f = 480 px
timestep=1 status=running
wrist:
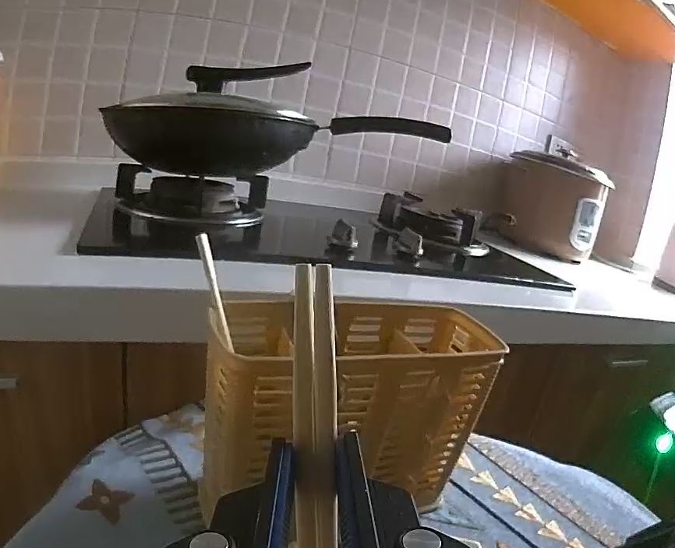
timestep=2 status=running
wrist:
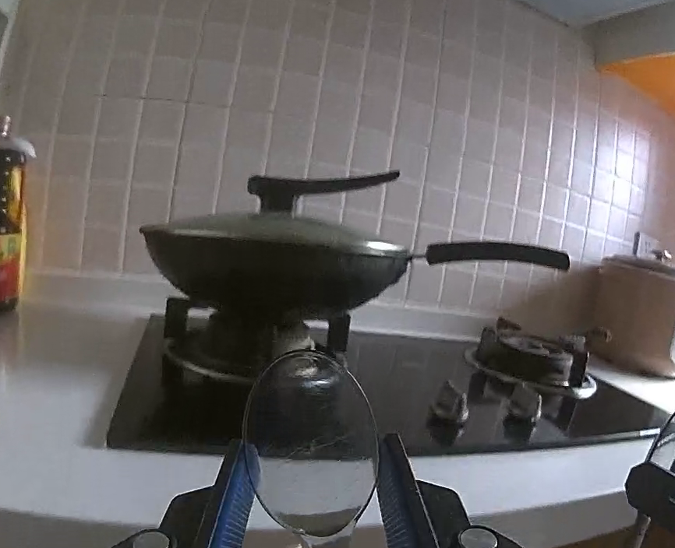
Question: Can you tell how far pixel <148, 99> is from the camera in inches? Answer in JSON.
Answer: {"result_in": 29.0}

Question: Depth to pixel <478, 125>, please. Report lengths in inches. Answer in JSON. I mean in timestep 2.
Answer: {"result_in": 36.2}

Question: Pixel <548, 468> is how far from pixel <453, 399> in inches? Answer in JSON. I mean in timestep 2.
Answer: {"result_in": 4.6}

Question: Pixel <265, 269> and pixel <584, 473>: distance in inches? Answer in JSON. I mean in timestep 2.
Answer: {"result_in": 14.0}

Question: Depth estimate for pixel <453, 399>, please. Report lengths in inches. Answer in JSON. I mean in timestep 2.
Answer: {"result_in": 17.6}

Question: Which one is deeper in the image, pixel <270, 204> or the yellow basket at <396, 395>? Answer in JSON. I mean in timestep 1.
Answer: {"result": "pixel <270, 204>"}

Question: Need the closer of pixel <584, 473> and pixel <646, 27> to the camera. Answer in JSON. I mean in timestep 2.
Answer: {"result": "pixel <584, 473>"}

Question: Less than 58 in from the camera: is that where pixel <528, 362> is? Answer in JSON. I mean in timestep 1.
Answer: {"result": true}

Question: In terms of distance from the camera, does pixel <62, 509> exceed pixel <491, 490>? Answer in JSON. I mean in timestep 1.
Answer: {"result": false}

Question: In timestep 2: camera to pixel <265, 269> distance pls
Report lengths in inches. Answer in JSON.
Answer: {"result_in": 17.3}

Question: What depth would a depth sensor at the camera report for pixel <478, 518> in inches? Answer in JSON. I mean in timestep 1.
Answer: {"result_in": 13.2}

